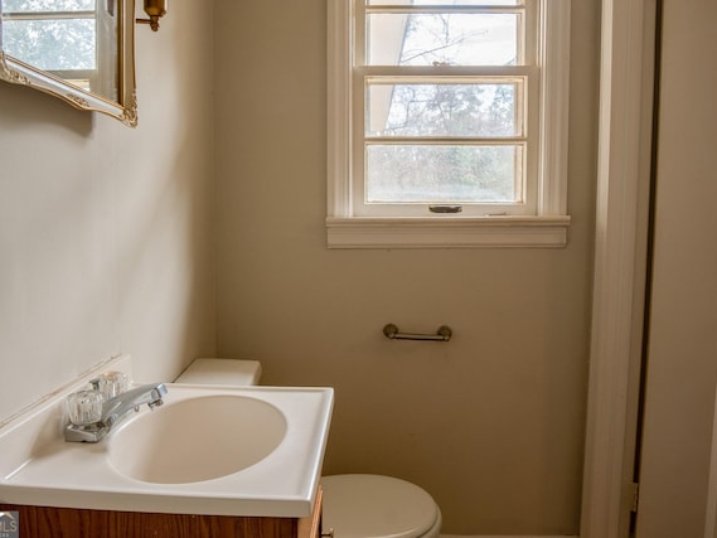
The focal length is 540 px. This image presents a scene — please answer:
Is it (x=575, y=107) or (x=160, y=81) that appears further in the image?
(x=575, y=107)

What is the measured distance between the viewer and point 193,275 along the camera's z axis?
159cm

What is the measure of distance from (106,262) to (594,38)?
162cm

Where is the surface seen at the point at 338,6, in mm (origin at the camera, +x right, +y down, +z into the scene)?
(-66, -846, 1757)

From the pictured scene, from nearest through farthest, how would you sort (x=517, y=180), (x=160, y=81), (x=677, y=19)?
(x=160, y=81) < (x=677, y=19) < (x=517, y=180)

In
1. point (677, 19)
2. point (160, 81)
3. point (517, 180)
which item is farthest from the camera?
point (517, 180)

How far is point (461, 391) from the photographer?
1.86 metres

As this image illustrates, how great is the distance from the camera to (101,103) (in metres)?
0.96

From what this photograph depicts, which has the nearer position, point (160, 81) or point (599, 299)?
point (160, 81)

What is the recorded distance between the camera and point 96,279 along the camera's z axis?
1007 millimetres

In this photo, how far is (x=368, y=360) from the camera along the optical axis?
185 cm

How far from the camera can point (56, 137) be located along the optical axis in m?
0.87

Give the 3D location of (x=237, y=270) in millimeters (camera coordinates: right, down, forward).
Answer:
(-407, 4, 1819)

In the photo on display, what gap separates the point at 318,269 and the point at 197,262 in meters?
0.40

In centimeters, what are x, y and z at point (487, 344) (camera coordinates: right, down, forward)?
(43, 26, 185)

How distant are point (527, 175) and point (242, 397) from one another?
1.25 m

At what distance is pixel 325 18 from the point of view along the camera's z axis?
1773mm

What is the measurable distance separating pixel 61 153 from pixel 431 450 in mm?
1485

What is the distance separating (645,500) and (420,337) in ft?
2.88

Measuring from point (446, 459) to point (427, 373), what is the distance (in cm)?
31

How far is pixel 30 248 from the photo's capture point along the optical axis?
2.66ft

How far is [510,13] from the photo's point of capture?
1.85 metres
